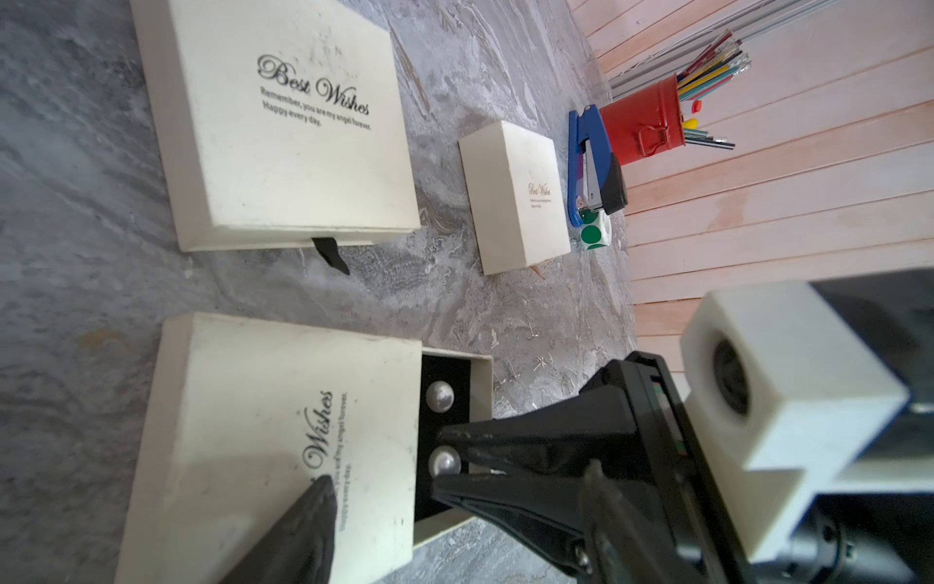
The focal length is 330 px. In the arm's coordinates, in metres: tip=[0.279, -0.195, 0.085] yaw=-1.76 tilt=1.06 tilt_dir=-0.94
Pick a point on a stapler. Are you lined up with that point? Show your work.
Stapler: at (596, 167)
Spot straight below the gripper: (386, 465)
Offset right in the picture ≈ 0.295 m
Offset up in the picture ≈ 0.257 m
Picture right, in the arm's axes = (cos(yaw), sin(yaw)) = (cos(-1.76), sin(-1.76)) = (-0.188, -0.982)
Picture up, in the arm's axes = (-sin(yaw), cos(yaw)) = (0.982, -0.188)
Move = offset right · picture right + offset up · picture up = 0.295 · (-0.188, -0.982) + 0.257 · (0.982, -0.188) = (0.197, -0.338) m
New position = tip + move = (0.279, -0.195) + (0.197, -0.338) = (0.476, -0.533) m
Distance to move = √(0.197² + (-0.338)²) = 0.391 m
Lined up (within 0.02 m)? 0.391 ≥ 0.02, so no
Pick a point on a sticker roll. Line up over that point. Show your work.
Sticker roll: at (593, 234)
Spot straight below the gripper: (386, 465)
Offset right in the picture ≈ 0.327 m
Offset up in the picture ≈ 0.192 m
Picture right, in the arm's axes = (cos(yaw), sin(yaw)) = (cos(-1.76), sin(-1.76)) = (-0.188, -0.982)
Picture up, in the arm's axes = (-sin(yaw), cos(yaw)) = (0.982, -0.188)
Move = offset right · picture right + offset up · picture up = 0.327 · (-0.188, -0.982) + 0.192 · (0.982, -0.188) = (0.127, -0.357) m
New position = tip + move = (0.279, -0.195) + (0.127, -0.357) = (0.406, -0.552) m
Distance to move = √(0.127² + (-0.357)²) = 0.379 m
Lined up before moving (within 0.02 m)? 0.379 ≥ 0.02, so no
